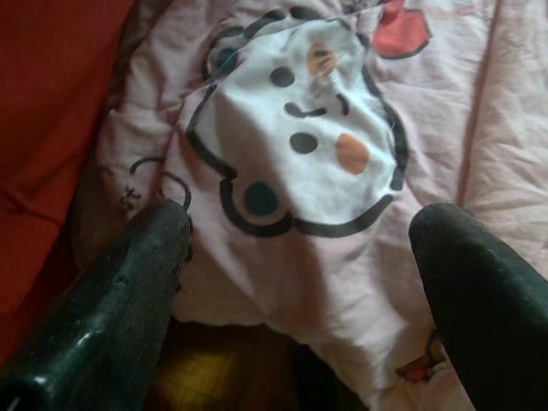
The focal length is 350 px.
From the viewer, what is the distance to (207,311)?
0.32 meters

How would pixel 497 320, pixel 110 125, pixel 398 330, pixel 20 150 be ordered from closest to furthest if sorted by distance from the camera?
pixel 497 320, pixel 20 150, pixel 398 330, pixel 110 125

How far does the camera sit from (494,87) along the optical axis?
0.946 ft

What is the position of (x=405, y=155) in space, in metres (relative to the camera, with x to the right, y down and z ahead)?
(0.108, -0.042, 0.289)

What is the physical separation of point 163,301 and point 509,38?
0.37m

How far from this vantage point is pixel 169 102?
0.32 meters

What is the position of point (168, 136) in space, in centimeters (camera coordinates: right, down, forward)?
(-9.3, -6.1, 30.4)

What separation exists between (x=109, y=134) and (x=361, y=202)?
232 mm

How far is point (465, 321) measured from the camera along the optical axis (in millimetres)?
75

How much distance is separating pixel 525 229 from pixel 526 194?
1.02 inches

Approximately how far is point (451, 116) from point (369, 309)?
177mm

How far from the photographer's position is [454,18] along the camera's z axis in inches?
13.14

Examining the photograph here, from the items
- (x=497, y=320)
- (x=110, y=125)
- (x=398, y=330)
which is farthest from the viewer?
(x=110, y=125)

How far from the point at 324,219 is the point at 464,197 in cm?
11.1

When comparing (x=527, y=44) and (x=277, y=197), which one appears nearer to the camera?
(x=277, y=197)

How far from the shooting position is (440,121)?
29.7cm

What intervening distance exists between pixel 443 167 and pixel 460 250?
0.23 m

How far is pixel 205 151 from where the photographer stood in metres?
0.28

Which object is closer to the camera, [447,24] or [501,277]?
[501,277]

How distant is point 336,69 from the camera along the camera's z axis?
0.969 ft

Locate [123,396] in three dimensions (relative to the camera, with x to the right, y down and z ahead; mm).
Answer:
(-27, 34, 63)

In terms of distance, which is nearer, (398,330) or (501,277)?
(501,277)

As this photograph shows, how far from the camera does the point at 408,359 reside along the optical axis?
0.886 feet
